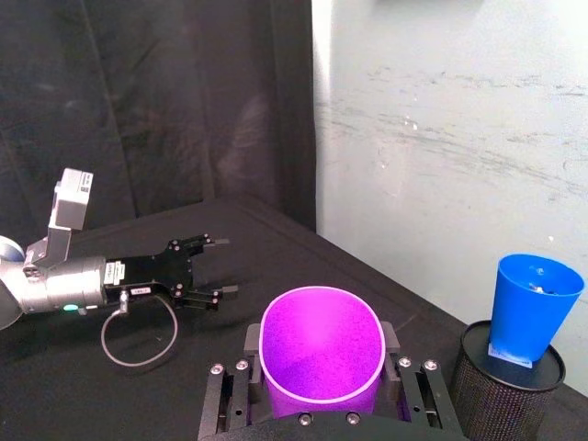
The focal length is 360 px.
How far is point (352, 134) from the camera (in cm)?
97.2
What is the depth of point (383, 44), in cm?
80.6
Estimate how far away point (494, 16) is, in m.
0.600
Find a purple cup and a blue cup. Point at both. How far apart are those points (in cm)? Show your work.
Purple cup: at (322, 337), depth: about 16.9 cm
Blue cup: at (546, 296), depth: about 27.8 cm
Offset across the image: about 18.3 cm
Depth offset = 27.8 - 16.9 = 10.9 cm
Distance = sqrt(offset across the image^2 + depth offset^2) = sqrt(18.3^2 + 10.9^2) = 21.3 cm
